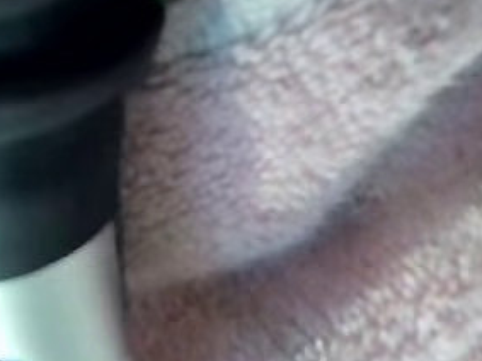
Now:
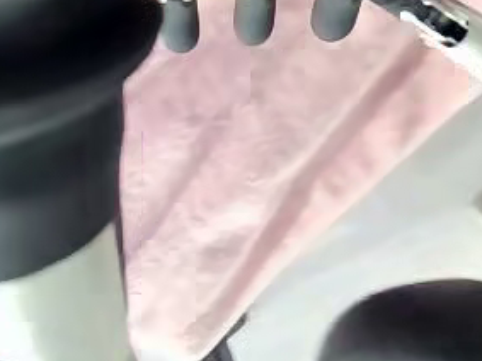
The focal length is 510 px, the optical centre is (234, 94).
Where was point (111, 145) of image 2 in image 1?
on the gripper
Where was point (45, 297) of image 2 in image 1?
on the gripper
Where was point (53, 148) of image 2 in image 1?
on the gripper
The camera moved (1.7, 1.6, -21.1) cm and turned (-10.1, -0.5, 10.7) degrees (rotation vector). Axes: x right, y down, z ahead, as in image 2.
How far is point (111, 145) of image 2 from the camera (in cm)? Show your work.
Same point in image 1: it moves with the camera, so can't triangulate
Depth by eye ≈ 7.0 cm
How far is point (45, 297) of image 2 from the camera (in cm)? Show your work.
Same point in image 1: it moves with the camera, so can't triangulate
Depth by eye ≈ 7.1 cm
